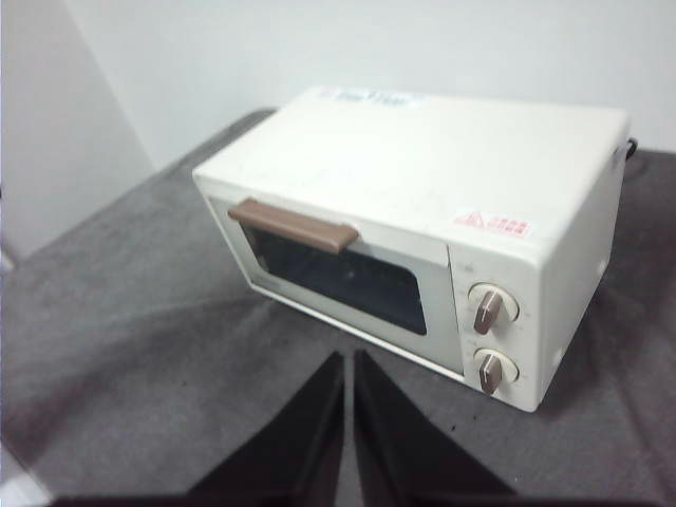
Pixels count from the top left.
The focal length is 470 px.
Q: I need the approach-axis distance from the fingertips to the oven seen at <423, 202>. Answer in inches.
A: Looks like 9.7 in.
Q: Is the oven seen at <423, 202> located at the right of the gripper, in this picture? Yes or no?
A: Yes.
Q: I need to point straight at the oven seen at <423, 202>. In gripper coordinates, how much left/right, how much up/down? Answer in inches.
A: You'd move 2.3 in right and 0.9 in down.
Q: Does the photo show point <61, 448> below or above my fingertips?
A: In the photo, point <61, 448> is below the fingertips.
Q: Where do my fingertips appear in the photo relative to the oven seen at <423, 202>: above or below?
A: In the photo, the fingertips are below the oven seen at <423, 202>.
